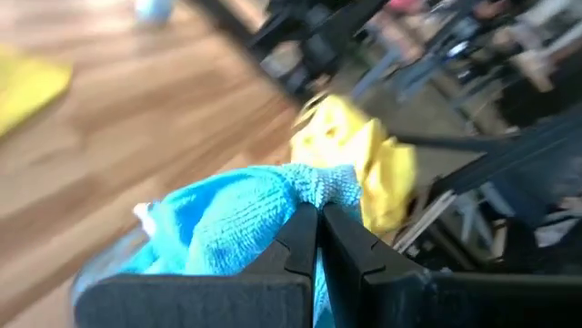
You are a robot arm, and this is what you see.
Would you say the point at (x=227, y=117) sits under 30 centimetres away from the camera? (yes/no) no
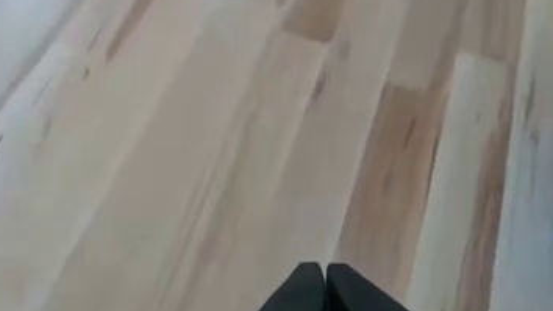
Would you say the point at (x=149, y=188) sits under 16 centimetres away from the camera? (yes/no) no
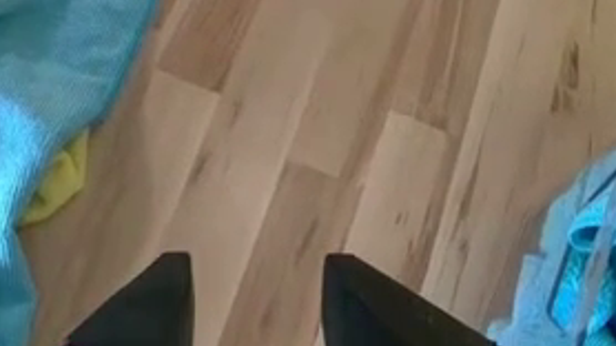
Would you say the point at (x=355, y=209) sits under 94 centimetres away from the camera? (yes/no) yes
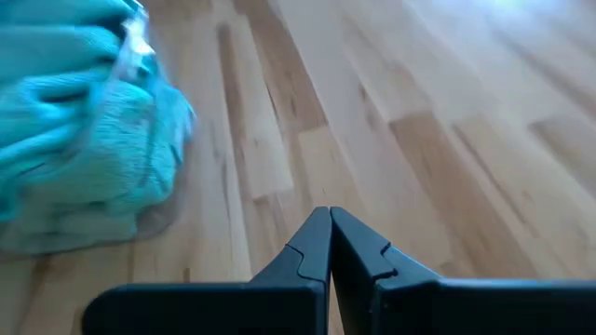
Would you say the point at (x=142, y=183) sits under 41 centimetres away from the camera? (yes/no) yes
